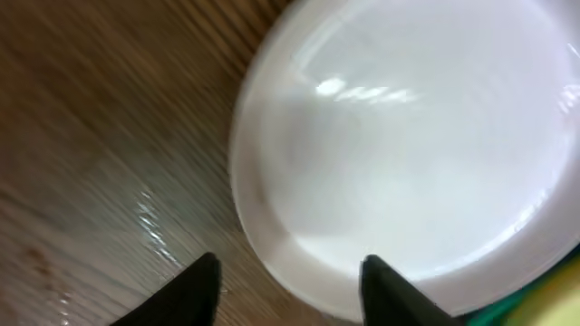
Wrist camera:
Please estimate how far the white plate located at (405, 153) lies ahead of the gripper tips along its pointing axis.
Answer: 7.3 centimetres.
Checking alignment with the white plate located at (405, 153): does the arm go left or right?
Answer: Right.
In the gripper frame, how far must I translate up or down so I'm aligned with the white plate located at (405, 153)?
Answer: 0.8 centimetres up.
